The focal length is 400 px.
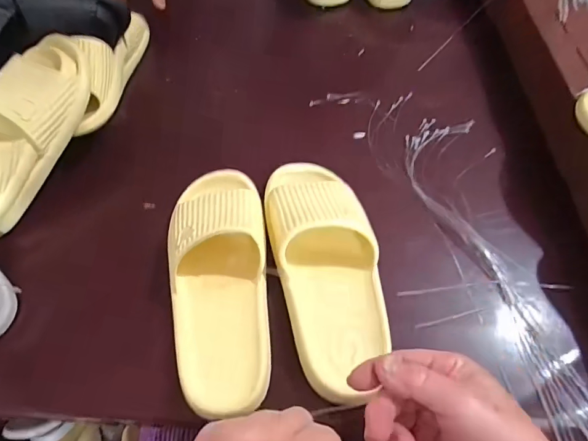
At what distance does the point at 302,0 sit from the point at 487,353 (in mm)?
637

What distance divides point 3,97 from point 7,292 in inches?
8.49

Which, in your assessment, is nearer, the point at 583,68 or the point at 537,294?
the point at 537,294

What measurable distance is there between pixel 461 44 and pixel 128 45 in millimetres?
509

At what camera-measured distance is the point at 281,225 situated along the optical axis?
1.310 feet

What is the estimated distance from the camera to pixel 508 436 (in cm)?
24.3

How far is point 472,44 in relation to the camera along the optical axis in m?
0.632

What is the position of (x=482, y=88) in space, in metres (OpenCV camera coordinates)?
(0.270, -0.191, 0.600)

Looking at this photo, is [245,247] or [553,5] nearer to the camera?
[245,247]

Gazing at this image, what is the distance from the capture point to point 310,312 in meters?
0.383

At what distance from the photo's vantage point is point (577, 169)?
46.8 centimetres

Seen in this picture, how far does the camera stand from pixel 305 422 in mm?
235

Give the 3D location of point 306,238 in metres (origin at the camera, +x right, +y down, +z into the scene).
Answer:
(0.012, 0.019, 0.423)

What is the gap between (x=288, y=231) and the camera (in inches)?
15.23

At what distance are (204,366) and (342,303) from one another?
0.142 meters

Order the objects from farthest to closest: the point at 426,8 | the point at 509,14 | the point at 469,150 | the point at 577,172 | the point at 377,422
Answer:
1. the point at 426,8
2. the point at 509,14
3. the point at 469,150
4. the point at 577,172
5. the point at 377,422

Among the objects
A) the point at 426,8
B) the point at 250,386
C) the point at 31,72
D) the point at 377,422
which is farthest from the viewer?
the point at 426,8

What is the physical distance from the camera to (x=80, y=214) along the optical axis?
0.500 metres

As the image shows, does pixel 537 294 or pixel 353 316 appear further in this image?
pixel 537 294

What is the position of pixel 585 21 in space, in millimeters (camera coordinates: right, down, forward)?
(382, -263, 560)

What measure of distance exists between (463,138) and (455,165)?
49 mm

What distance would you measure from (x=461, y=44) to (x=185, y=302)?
56.5 cm

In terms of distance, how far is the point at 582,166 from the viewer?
0.460 metres
